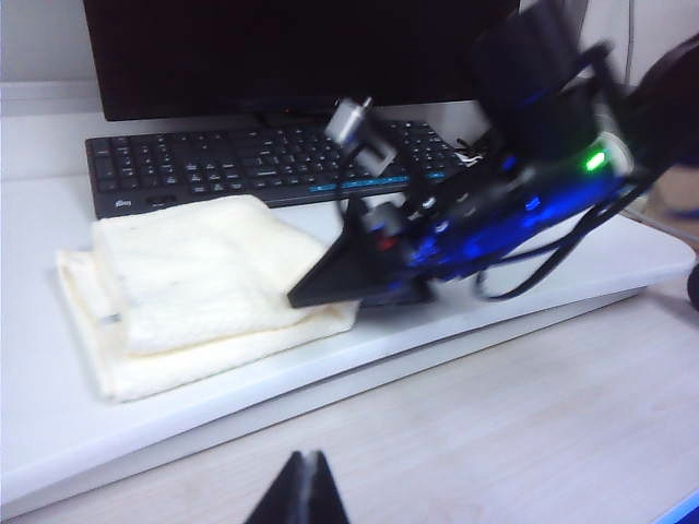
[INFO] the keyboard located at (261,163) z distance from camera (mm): 571
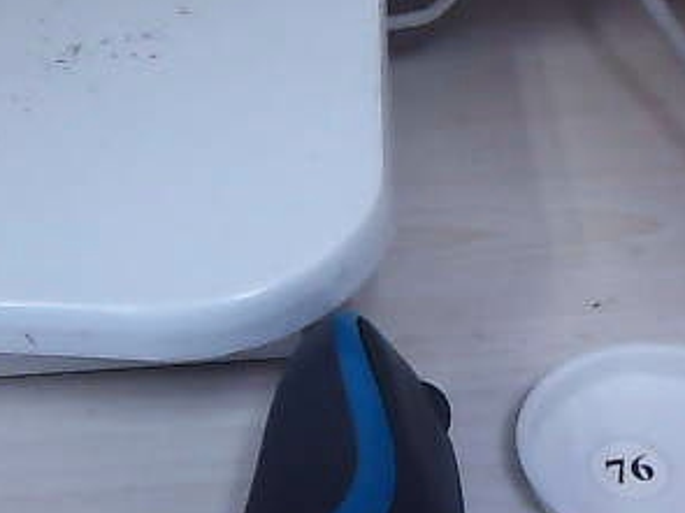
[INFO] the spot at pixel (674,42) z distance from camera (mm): 358
